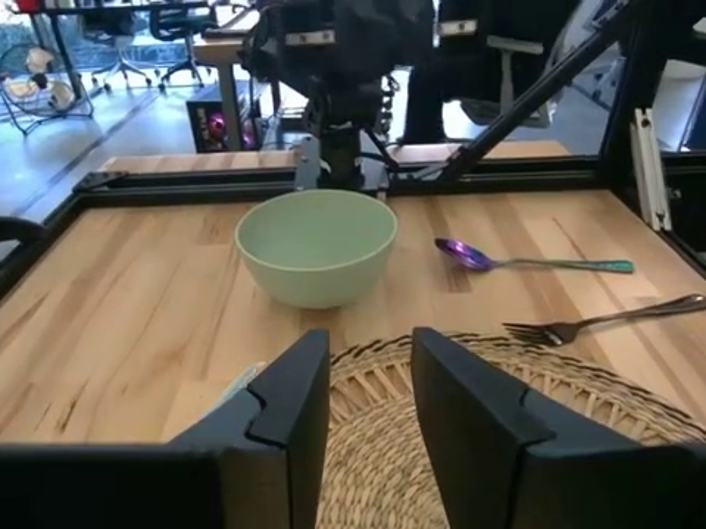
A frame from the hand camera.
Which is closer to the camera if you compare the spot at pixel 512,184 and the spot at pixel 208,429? spot at pixel 208,429
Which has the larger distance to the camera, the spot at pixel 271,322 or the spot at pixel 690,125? spot at pixel 690,125
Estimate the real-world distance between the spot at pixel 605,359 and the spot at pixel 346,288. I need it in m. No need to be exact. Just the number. 0.22
